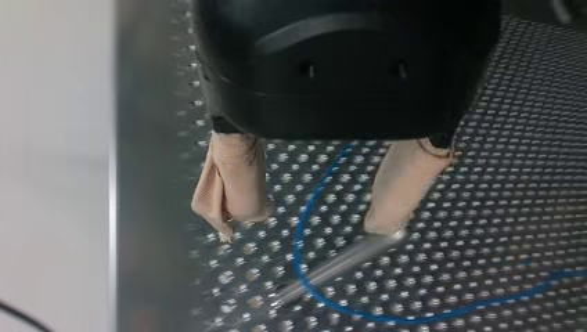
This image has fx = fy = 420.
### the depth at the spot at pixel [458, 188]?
17.5 inches

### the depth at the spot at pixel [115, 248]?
11.4 inches

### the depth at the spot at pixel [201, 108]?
14.4 inches

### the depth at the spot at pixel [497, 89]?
21.9 inches

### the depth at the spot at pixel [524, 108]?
22.1 inches

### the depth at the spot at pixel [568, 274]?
17.8 inches

